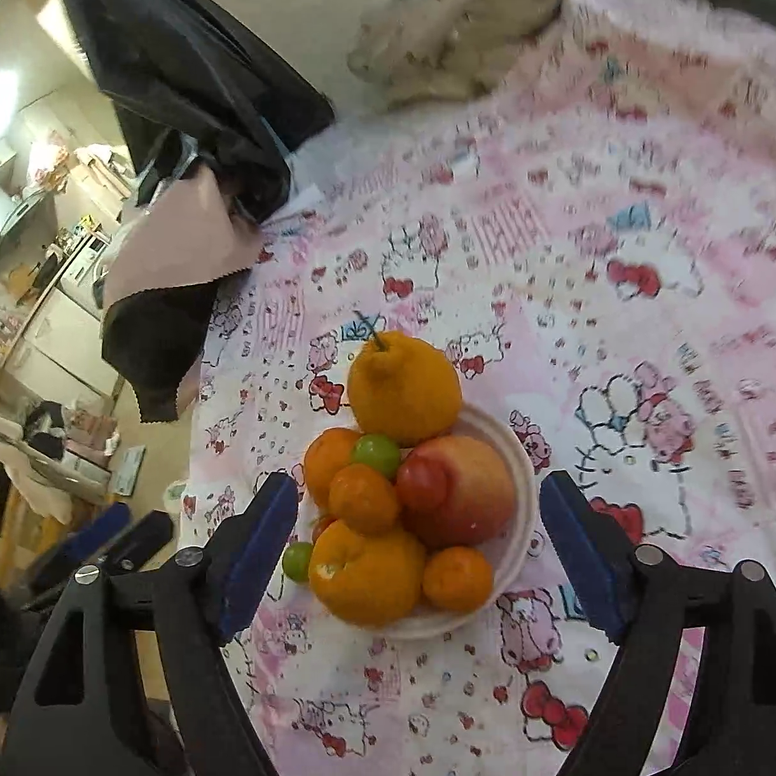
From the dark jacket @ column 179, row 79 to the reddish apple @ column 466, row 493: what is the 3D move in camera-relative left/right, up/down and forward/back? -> Right: 55.7 centimetres, down: 72.4 centimetres, back: 32.4 centimetres
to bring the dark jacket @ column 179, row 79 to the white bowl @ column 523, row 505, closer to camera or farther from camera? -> Closer
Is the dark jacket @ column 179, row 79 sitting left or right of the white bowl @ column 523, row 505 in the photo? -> Left
